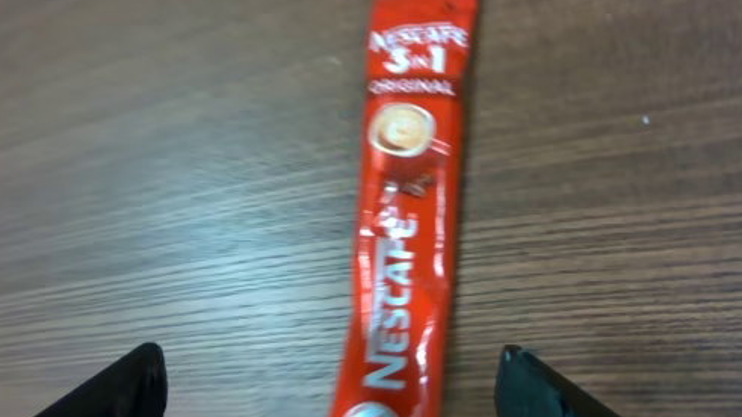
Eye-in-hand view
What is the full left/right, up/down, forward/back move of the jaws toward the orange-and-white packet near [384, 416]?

right 0.014 m / down 0.037 m / forward 0.021 m

